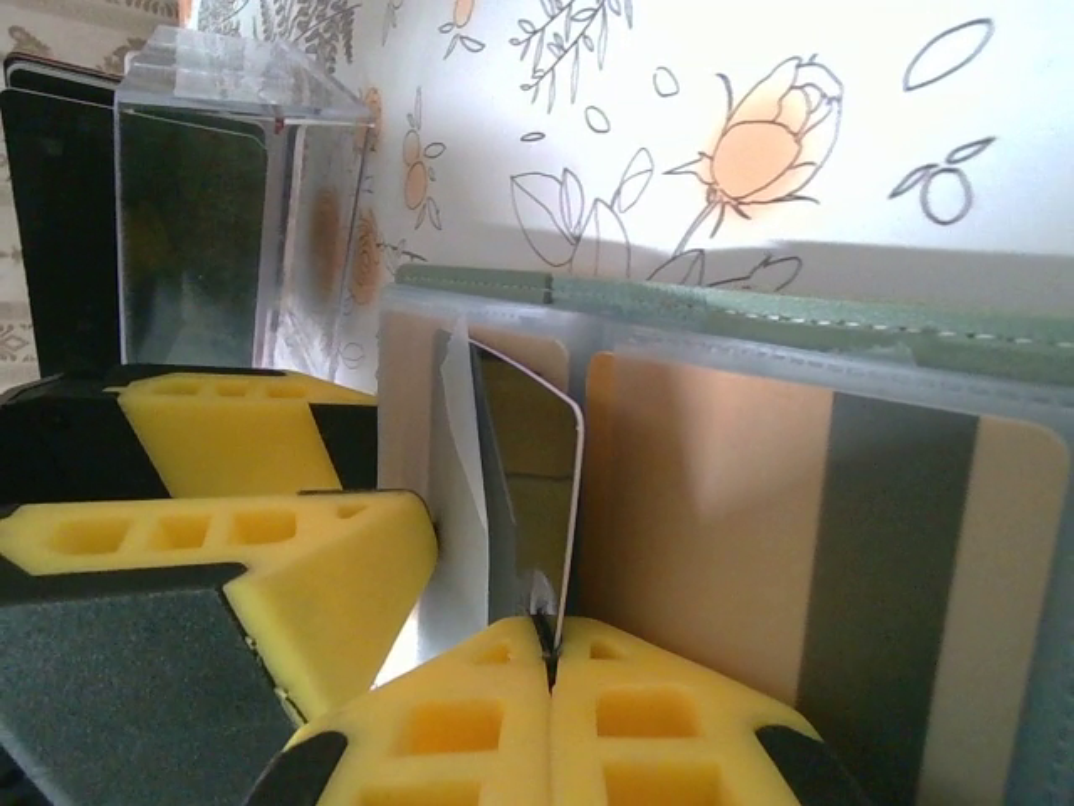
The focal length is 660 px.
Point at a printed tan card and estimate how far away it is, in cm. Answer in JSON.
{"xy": [841, 549], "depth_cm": 6.4}
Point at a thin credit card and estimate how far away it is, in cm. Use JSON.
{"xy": [531, 427], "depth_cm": 9.6}
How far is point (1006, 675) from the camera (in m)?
0.054
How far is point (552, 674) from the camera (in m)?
0.074
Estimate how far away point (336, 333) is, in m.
0.225
